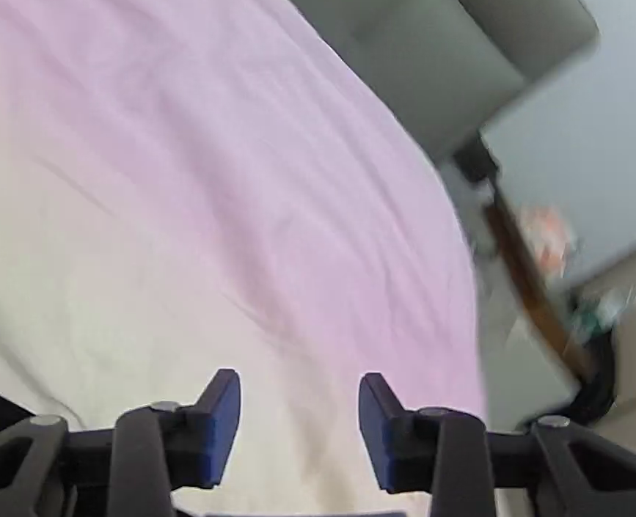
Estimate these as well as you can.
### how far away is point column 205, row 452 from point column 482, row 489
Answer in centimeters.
5.1

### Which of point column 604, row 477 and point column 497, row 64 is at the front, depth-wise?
point column 604, row 477

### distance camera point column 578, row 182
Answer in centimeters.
130.1

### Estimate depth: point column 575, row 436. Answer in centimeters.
8.4

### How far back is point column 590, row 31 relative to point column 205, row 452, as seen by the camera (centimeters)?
74.2

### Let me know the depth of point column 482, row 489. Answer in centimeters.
6.9

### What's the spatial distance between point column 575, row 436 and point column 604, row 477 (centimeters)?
1.0

